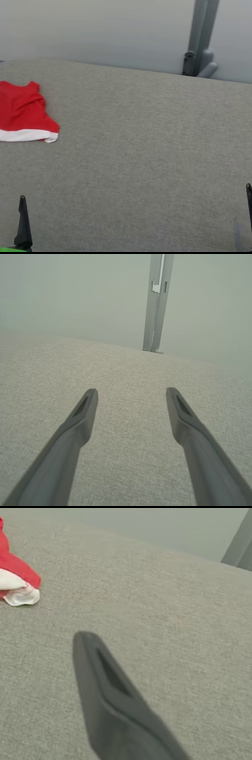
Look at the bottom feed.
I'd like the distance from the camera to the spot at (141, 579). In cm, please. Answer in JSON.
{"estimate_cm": 39.5}
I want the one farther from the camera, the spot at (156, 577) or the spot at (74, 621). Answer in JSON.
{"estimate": "spot at (156, 577)"}
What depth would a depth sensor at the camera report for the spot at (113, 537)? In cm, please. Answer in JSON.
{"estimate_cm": 47.8}
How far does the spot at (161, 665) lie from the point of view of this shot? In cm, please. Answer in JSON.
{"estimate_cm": 29.5}
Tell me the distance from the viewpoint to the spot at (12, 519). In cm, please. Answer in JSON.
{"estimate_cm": 42.5}
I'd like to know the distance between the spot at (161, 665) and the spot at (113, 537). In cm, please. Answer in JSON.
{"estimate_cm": 22.9}
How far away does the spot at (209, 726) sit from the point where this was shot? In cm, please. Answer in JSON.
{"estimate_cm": 26.6}
